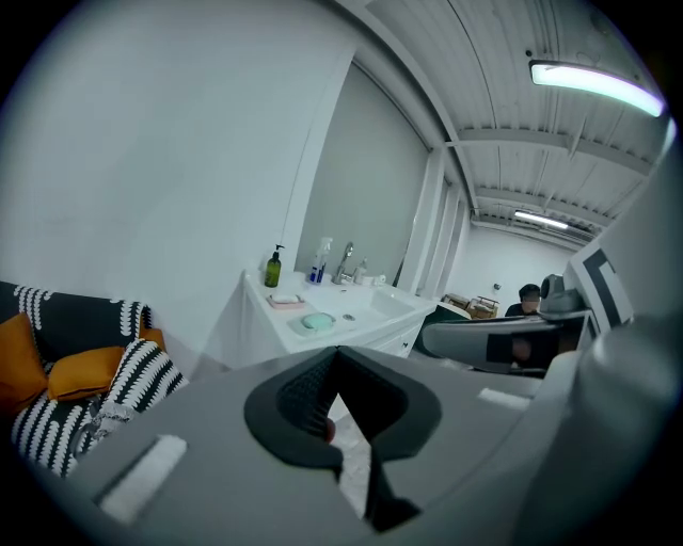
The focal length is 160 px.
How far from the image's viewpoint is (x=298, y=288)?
73.5cm

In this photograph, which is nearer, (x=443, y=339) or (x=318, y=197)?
(x=443, y=339)

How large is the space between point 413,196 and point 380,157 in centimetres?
79.9

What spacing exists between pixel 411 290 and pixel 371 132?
71.43 inches

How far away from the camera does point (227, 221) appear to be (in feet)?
1.804

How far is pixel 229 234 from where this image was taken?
0.569 meters

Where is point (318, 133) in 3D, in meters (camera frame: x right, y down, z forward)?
(-0.105, -0.695, 0.666)

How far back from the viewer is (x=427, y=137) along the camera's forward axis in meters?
1.565

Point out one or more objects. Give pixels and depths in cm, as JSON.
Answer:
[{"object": "green bar", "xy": [317, 321], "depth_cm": 44.9}, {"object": "sink", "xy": [363, 317], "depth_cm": 91.6}, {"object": "pink bar", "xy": [286, 300], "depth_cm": 54.1}]

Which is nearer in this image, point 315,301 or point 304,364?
point 304,364

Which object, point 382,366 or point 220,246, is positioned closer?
point 382,366

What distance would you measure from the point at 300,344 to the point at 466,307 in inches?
152.98

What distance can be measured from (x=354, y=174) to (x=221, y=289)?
114.4 cm

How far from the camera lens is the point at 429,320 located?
1.682 meters

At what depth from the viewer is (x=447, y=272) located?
10.689 ft

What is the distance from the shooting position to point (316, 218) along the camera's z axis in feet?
3.311

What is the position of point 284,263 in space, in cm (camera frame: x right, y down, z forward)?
(-26.9, -3.2, 76.2)

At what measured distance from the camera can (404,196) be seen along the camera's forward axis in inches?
64.82
